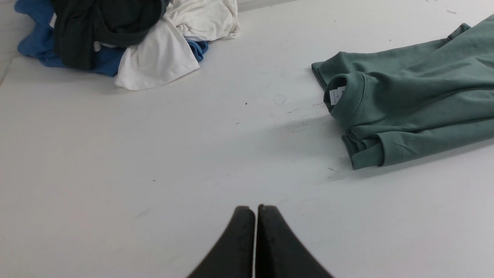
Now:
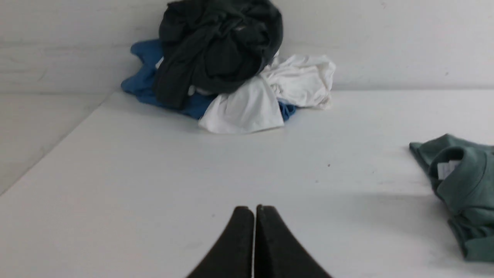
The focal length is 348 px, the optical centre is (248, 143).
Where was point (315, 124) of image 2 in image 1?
[229, 57]
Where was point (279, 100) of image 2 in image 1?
[189, 40]
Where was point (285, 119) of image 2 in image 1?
[200, 60]
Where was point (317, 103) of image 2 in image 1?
[227, 33]
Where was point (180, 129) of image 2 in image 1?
[98, 91]
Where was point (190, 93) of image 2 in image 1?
[96, 49]
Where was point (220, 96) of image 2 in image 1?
[129, 49]
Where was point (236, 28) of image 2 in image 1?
out of view
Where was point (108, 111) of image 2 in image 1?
[15, 84]
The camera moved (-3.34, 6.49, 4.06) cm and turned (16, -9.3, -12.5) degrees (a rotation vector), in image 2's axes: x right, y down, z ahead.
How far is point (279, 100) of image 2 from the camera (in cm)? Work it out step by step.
Same point in image 1: (189, 40)
Lens distortion: small
With the camera's turn undone = (189, 40) rotated by (-16, 9.3, 12.5) degrees = (259, 136)
Disparity in y = 136 - 100 = 36 px
Pixels from centre = 136 - 143 = -7 px
Depth = (focal length * move down - pixels from centre * move ahead) / disparity = (348 * 6.49 - (-7) * 4.06) / 36 = (2258.52 - (-28.42)) / 36 = 2286.94 / 36 = 63.5 cm
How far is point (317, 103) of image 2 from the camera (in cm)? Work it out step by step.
Same point in image 1: (227, 33)
Lens distortion: small
With the camera's turn undone = (227, 33) rotated by (-16, 9.3, 12.5) degrees = (296, 137)
Disparity in y = 137 - 103 = 34 px
Pixels from centre = 137 - 143 = -6 px
Depth = (focal length * move down - pixels from centre * move ahead) / disparity = (348 * 6.49 - (-6) * 4.06) / 34 = (2258.52 - (-24.36)) / 34 = 2282.88 / 34 = 67.1 cm
